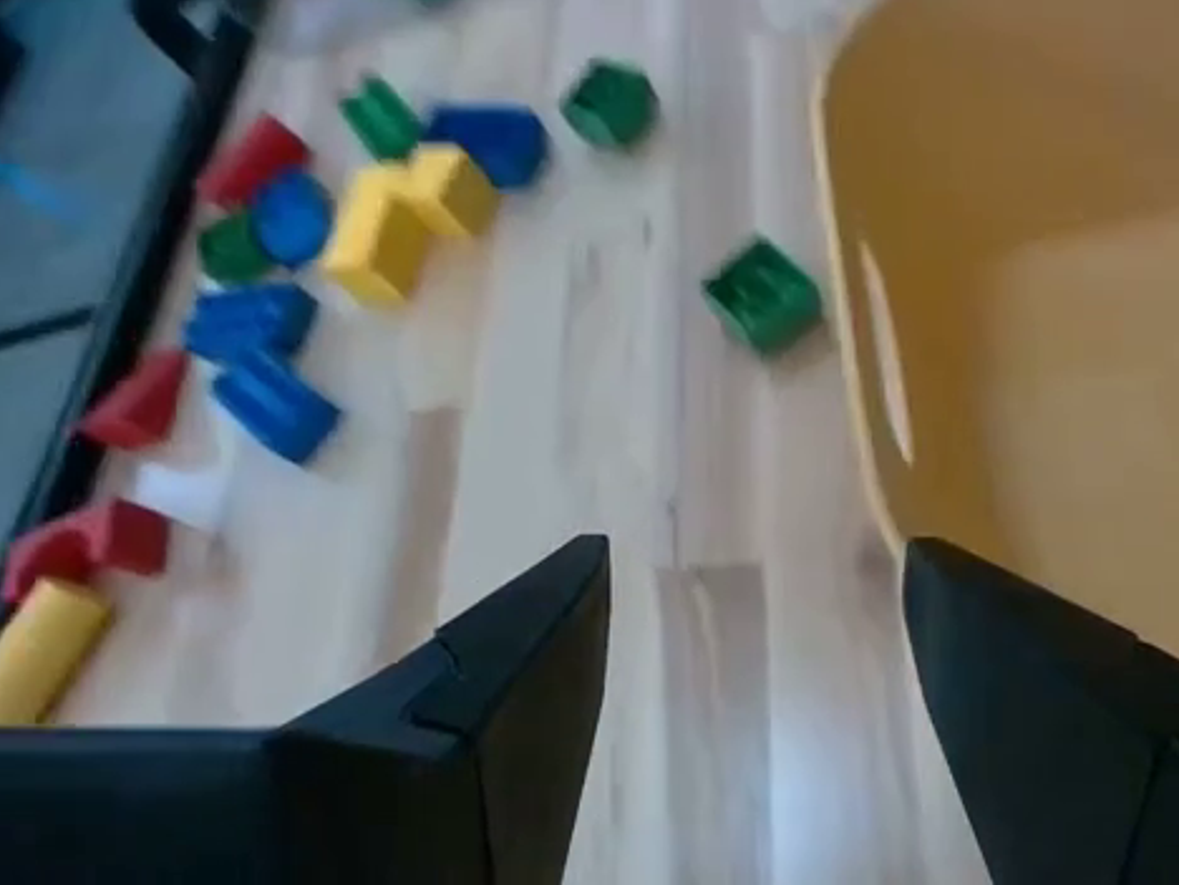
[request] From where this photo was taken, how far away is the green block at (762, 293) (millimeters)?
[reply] That's 306 millimeters.
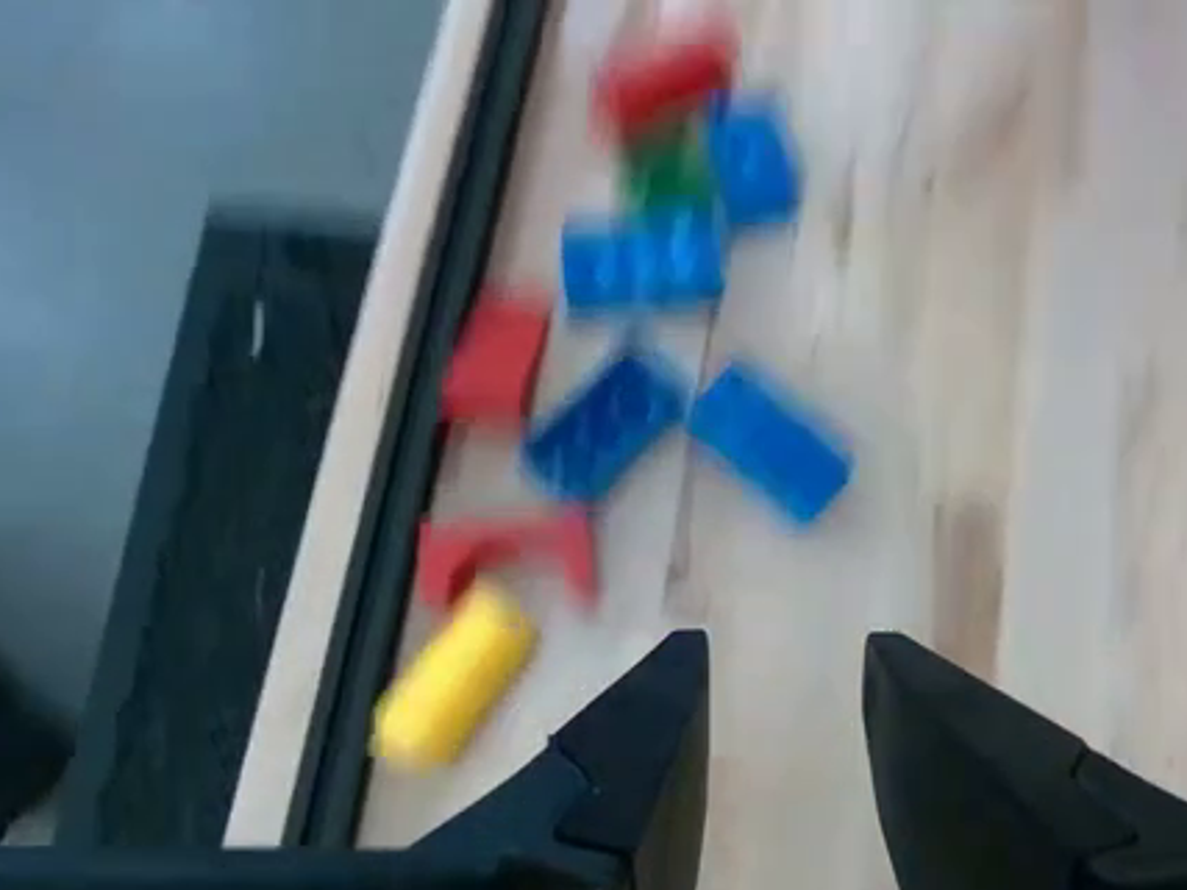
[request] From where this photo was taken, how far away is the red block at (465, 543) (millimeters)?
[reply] That's 319 millimeters.
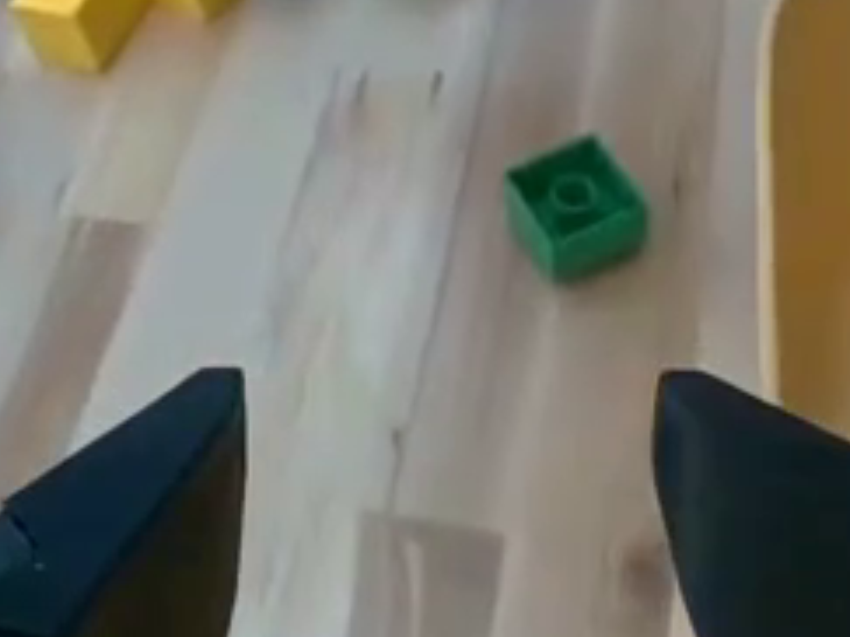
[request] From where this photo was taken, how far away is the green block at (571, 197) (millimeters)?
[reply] That's 338 millimeters.
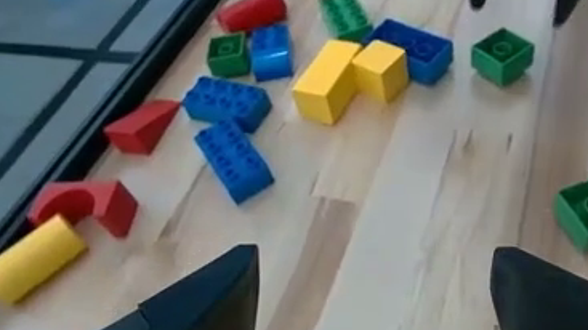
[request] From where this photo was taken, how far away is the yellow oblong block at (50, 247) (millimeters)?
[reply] That's 339 millimeters.
